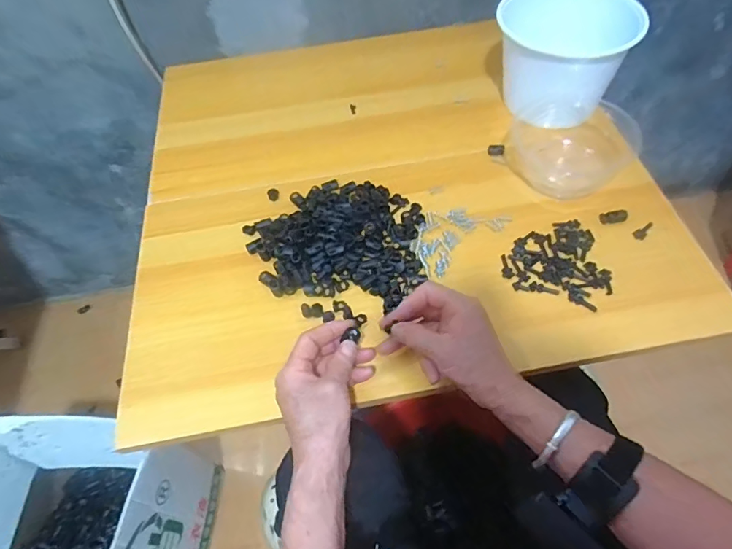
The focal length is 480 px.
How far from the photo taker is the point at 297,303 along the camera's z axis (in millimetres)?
492

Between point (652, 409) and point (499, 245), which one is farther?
point (652, 409)

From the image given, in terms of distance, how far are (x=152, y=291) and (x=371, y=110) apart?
372 millimetres

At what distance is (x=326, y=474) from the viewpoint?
1.116 ft

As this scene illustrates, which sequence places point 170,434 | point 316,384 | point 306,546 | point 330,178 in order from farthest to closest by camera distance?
1. point 330,178
2. point 170,434
3. point 316,384
4. point 306,546

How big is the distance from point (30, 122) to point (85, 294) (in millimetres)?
433

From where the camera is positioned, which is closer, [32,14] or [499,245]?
[499,245]

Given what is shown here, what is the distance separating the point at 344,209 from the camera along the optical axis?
0.546 meters

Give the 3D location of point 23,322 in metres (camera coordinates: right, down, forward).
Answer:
(-0.766, 0.109, 1.102)

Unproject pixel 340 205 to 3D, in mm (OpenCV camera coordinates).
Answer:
(-29, -79, 553)

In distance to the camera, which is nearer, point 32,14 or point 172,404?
point 172,404

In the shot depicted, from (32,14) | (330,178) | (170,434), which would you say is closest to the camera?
(170,434)

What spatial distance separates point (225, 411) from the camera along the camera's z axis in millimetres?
440

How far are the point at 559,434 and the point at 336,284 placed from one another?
0.846 ft

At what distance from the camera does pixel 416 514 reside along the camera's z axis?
0.757 meters

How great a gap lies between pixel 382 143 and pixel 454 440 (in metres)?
0.507

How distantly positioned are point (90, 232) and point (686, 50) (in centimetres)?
125.0

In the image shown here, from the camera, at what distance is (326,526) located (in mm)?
325

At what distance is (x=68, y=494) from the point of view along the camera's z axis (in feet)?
2.771

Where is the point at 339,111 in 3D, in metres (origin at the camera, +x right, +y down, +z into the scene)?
(-0.036, -0.226, 0.672)

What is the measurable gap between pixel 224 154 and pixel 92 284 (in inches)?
26.32

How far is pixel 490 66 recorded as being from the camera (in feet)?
2.292

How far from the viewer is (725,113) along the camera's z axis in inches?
39.59
